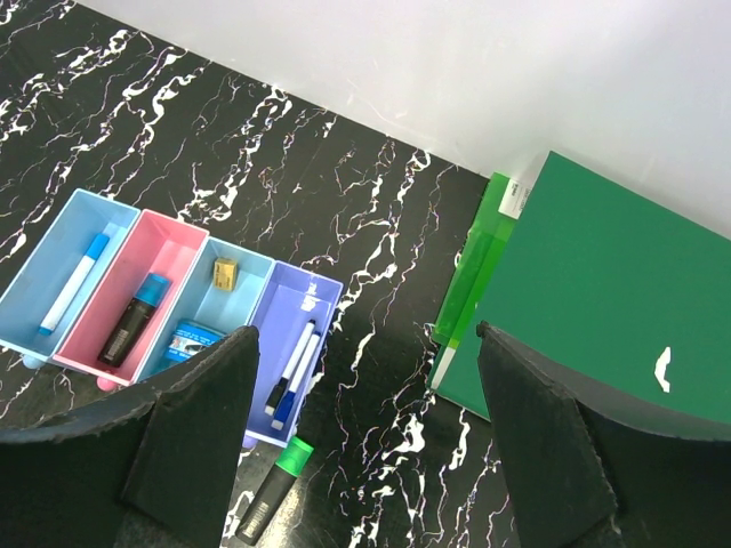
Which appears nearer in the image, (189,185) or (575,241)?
(575,241)

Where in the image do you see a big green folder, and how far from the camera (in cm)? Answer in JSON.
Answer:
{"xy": [594, 297], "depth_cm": 45.0}

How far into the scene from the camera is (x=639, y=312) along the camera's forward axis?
44.9 centimetres

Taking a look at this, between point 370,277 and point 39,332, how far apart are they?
1.193 feet

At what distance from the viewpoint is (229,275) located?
1.621 ft

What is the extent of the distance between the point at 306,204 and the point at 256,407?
25.1 centimetres

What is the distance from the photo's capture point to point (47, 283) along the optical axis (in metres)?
0.460

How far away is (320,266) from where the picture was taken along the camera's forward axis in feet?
1.774

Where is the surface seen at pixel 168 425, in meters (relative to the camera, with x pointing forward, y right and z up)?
(0.085, -0.039, -0.028)

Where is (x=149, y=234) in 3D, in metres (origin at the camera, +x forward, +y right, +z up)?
(0.482, -0.240, 0.048)

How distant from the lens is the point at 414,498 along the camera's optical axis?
0.465 meters

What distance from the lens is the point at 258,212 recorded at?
1.820 ft

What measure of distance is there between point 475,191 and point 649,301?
0.828 ft

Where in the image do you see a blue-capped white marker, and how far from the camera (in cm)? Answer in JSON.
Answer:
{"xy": [74, 285], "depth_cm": 48.6}

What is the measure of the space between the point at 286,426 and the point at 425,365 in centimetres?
17.1

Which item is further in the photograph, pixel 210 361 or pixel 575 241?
pixel 575 241

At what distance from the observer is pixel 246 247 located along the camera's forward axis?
53.7 centimetres

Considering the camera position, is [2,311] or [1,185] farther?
[1,185]

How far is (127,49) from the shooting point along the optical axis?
614 mm

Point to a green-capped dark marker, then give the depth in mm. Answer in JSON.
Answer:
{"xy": [272, 491], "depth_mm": 438}
